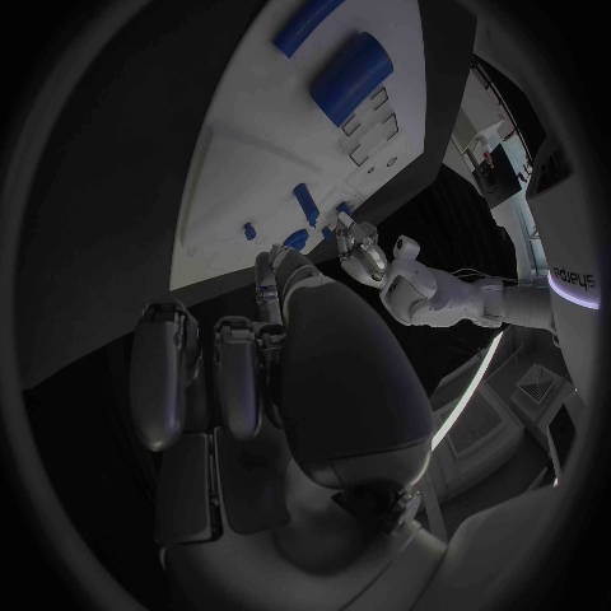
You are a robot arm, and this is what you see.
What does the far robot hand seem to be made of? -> It seems to be made of shiny metal and hard plastic.
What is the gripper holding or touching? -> The near hand's fingertips reach to small blue parts on the white surface, but a firm grip isn't clear.
How far is the point at (425,225) from where the picture was taken? -> 1076 mm.
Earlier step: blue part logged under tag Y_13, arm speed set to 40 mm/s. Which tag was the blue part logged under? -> Tag Y_13
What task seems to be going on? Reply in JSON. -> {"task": "handling blue parts on a white tabletop"}
